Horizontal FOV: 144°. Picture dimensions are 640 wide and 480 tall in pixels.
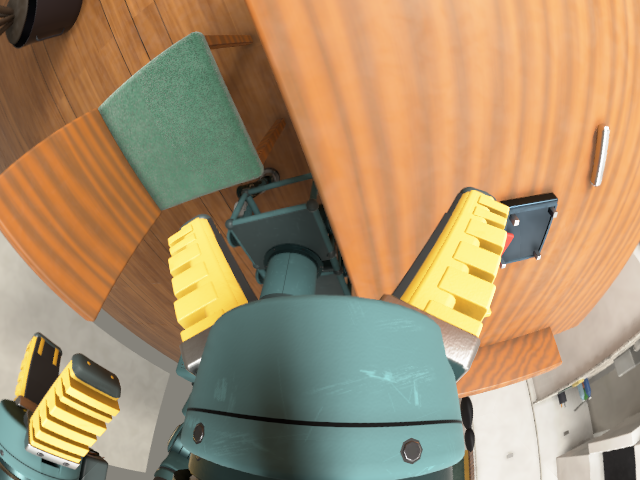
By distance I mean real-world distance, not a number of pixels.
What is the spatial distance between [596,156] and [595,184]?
54 millimetres

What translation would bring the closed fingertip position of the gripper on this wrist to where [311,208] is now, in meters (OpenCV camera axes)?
(-0.028, -0.075, 0.547)

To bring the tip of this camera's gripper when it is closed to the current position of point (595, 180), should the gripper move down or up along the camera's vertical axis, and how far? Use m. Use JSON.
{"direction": "up", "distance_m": 0.096}

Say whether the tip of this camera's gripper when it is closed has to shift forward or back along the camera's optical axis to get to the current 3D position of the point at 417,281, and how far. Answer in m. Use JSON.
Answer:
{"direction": "back", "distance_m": 0.051}

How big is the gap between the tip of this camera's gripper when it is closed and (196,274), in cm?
6.4

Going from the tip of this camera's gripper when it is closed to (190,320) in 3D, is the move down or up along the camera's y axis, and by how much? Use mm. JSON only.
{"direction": "down", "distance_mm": 32}

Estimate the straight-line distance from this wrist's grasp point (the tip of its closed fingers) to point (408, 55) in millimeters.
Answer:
233

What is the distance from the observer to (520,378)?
1.906 feet

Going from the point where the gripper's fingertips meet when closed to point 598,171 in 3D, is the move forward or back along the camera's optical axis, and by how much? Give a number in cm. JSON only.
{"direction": "forward", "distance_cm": 11.5}

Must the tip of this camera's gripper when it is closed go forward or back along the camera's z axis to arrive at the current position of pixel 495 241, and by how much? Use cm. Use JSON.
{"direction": "back", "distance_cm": 4.8}

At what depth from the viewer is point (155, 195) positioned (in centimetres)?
72.3

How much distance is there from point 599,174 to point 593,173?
13mm

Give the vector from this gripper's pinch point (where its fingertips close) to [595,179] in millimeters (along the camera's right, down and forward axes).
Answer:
(471, -98, 128)

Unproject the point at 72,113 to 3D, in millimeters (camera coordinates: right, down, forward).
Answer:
(-1462, -747, 859)

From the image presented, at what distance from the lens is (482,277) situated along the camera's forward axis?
0.211ft

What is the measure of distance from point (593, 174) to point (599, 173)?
0.01m

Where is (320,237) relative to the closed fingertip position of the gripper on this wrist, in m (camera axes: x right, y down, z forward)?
(-0.005, 0.000, 0.624)

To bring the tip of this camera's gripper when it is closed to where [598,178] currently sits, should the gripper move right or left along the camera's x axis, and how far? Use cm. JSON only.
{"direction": "right", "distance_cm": 47.3}

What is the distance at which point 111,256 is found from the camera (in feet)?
1.78

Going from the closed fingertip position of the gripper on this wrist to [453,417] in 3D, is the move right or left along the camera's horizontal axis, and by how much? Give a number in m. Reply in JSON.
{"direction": "right", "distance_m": 0.019}
